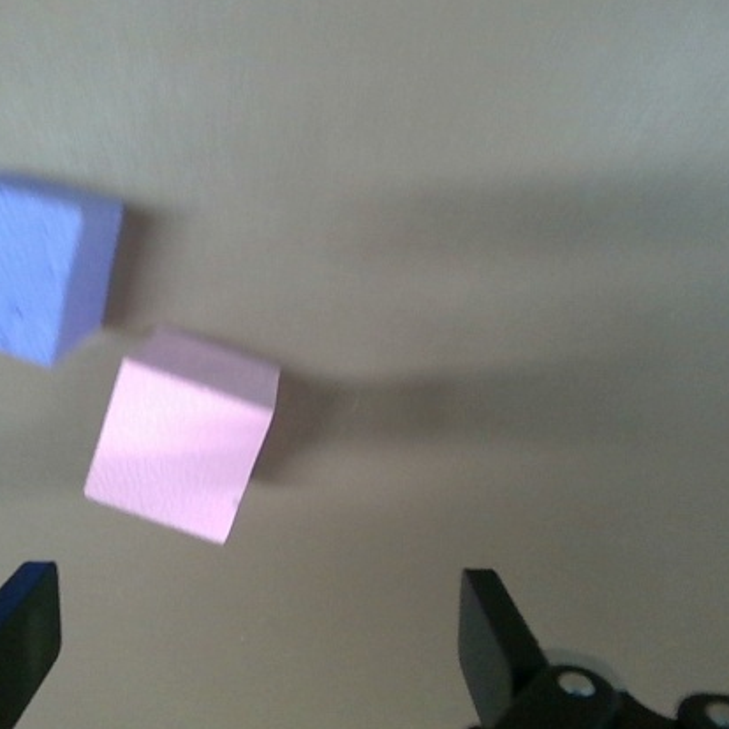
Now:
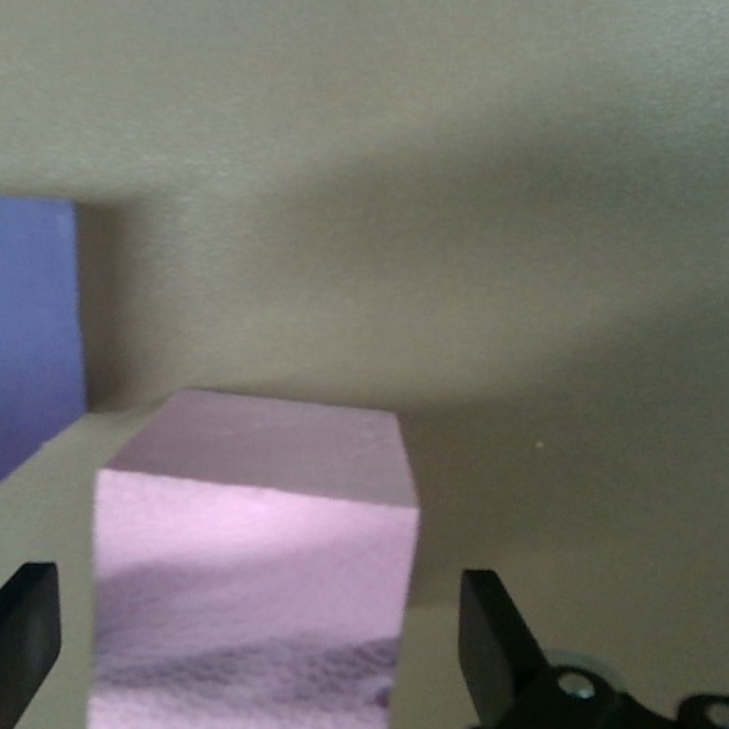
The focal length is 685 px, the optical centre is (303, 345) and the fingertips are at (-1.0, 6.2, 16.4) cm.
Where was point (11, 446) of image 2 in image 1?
[72, 337]
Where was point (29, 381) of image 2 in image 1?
[85, 303]
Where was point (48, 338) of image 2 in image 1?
[96, 282]
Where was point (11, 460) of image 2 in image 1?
[70, 344]
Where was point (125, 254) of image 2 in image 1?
[148, 241]
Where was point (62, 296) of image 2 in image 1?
[106, 260]
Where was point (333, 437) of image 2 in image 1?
[243, 371]
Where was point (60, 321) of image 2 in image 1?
[103, 274]
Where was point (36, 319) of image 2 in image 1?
[94, 272]
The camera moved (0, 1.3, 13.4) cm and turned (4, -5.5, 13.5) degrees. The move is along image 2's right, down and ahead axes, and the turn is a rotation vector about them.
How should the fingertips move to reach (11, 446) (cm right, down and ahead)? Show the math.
In image 1: (72, 337)
Lens distortion: small
With the camera's turn undone = (72, 337) rotated by (-4, 5.5, -13.5) degrees = (152, 429)
Disparity in x = 152 - 11 = 141 px
Pixels from centre = 152 - 303 = -151 px
Depth = (focal length * move right - pixels from centre * move ahead) / disparity = (685 * 0 - (-151) * 13.4) / 141 = (0 - (-2023.4)) / 141 = 2023.4 / 141 = 14.4 cm
Right of the camera = (x - centre x) * depth / focal length = (11 - 303) * 14.4 / 685 = -6.1 cm
Down from the camera = (y - centre y) * depth / focal length = (446 - 345) * 14.4 / 685 = 2.1 cm
From the fingertips = (right, down, depth) - fingertips = (-6.1, 2.1, 14.4) - (-1.0, 6.2, 16.4) = (-5.1, -4.1, -2.0) cm
Between the fingers? no
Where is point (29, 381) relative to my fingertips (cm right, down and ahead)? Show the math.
In image 1: (85, 303)
Lens distortion: small
With the camera's turn undone = (85, 303) rotated by (-4, 5.5, -13.5) degrees = (157, 394)
Disparity in x = 157 - 29 = 128 px
Pixels from centre = 157 - 303 = -146 px
Depth = (focal length * move right - pixels from centre * move ahead) / disparity = (685 * 0 - (-146) * 13.4) / 128 = (0 - (-1956.4)) / 128 = 1956.4 / 128 = 15.3 cm
Right of the camera = (x - centre x) * depth / focal length = (29 - 303) * 15.3 / 685 = -6.1 cm
Down from the camera = (y - centre y) * depth / focal length = (381 - 345) * 15.3 / 685 = 0.8 cm
From the fingertips = (right, down, depth) - fingertips = (-6.1, 0.8, 15.3) - (-1.0, 6.2, 16.4) = (-5.1, -5.4, -1.1) cm
Between the fingers? no
